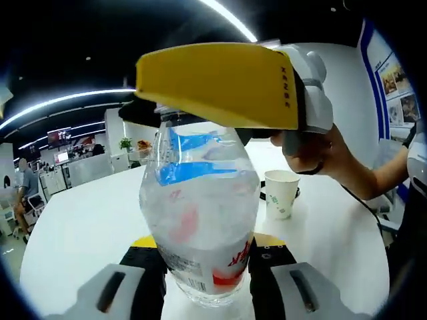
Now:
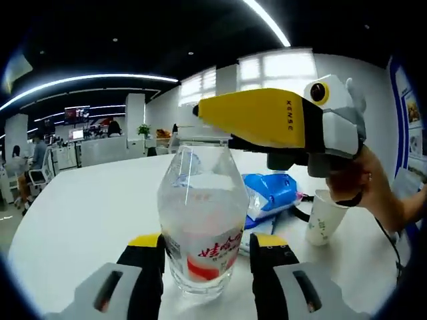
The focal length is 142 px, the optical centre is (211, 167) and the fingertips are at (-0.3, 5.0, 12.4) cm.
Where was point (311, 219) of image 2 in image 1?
[267, 197]
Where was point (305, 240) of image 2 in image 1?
[267, 217]
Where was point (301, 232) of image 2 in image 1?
[263, 211]
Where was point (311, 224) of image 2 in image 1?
[267, 201]
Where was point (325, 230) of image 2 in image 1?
[279, 203]
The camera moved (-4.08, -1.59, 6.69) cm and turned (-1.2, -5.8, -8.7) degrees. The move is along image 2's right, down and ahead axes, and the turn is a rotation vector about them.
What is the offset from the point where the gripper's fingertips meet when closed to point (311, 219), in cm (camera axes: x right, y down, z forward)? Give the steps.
Match in image 1: (267, 197)
Lens distortion: too large to triangulate
Estimated depth ~ 17.6 cm
Right of the camera ~ 16.3 cm
Down from the camera ~ 8.4 cm
From the fingertips = (right, down, depth) - fingertips = (16.3, 8.4, 17.6) - (-0.3, 5.0, 12.4) = (16.6, 3.4, 5.2) cm
Between the fingers? no
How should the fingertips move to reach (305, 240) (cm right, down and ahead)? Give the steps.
Match in image 1: (267, 217)
Lens distortion: too large to triangulate
Estimated depth ~ 18.3 cm
Right of the camera ~ 16.3 cm
Down from the camera ~ 12.6 cm
From the fingertips = (right, down, depth) - fingertips = (16.3, 12.6, 18.3) - (-0.3, 5.0, 12.4) = (16.6, 7.6, 5.9) cm
Between the fingers? no
